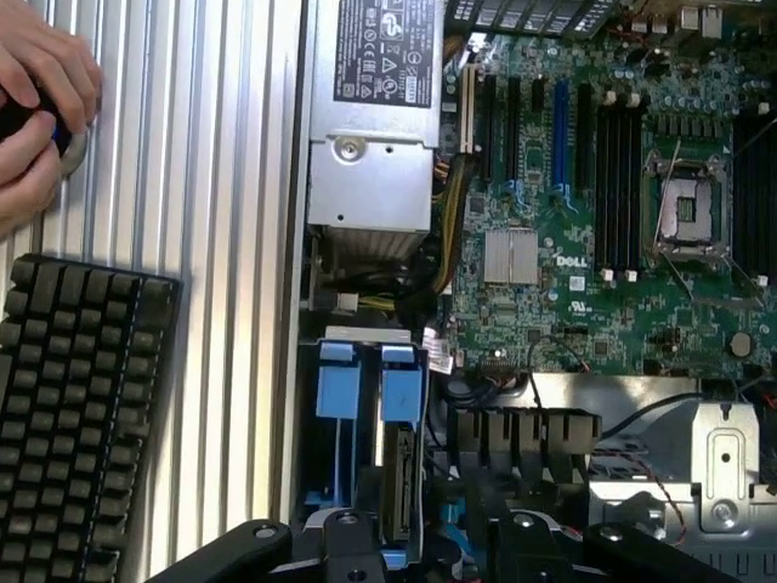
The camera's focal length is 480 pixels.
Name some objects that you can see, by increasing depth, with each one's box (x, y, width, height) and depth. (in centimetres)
silver metal bracket: [691, 403, 68, 130]; 31.3 cm
black keyboard: [0, 255, 180, 328]; 35.3 cm
green motherboard: [442, 36, 335, 343]; 39.5 cm
silver metal bracket: [658, 250, 107, 60]; 39.7 cm

